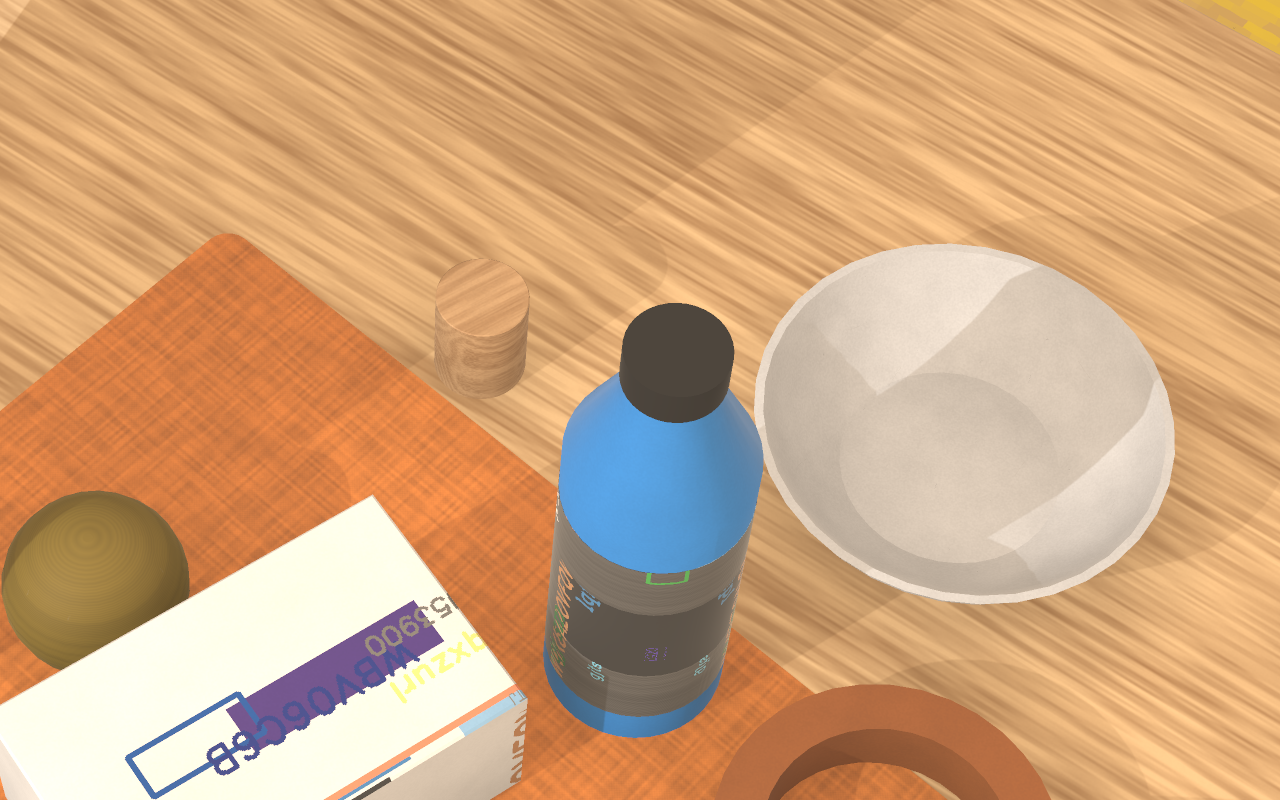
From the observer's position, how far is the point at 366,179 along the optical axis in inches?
40.45

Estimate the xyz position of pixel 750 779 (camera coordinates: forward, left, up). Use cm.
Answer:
(88.9, -3.3, -11.4)

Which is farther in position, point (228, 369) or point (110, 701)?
point (228, 369)

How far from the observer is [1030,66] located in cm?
107.5

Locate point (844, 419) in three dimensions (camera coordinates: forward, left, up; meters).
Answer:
(0.982, -0.068, -0.006)

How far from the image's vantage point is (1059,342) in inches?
38.90

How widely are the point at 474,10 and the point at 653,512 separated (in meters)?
0.32

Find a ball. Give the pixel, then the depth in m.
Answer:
(90,574), 0.876 m

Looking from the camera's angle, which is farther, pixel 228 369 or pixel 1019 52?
pixel 1019 52

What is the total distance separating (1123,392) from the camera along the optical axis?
97.3 cm

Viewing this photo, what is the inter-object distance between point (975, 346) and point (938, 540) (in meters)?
0.07

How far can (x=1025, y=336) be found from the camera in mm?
992

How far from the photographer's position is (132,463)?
960mm

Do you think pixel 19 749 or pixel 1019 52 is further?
pixel 1019 52

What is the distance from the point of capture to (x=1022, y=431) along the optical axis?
98.6cm

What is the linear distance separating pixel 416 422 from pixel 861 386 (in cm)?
14.9

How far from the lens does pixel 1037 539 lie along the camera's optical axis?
0.96 m

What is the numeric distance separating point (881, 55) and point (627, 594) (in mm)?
307

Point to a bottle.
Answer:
[651,529]
